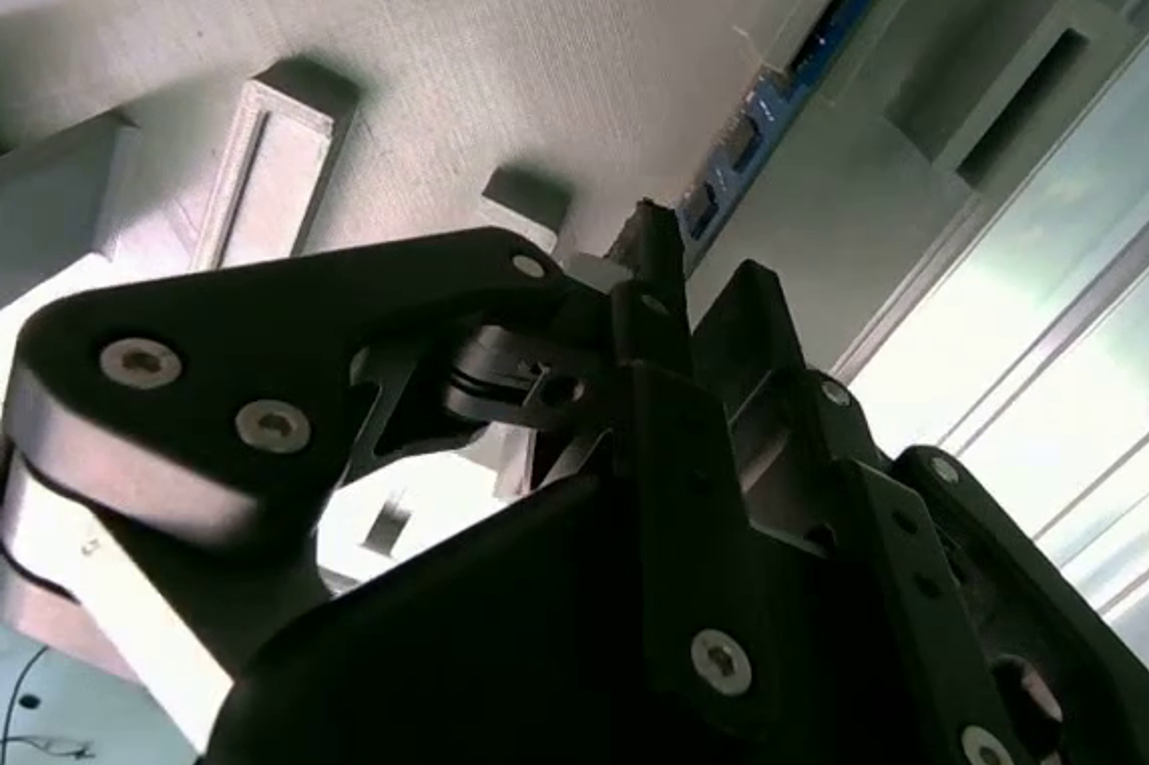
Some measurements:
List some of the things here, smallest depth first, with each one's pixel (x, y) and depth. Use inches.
gray rectangular block: [53, 189], 5.8 in
gray rectangular block: [292, 119], 5.9 in
black cable: [47, 745], 60.1 in

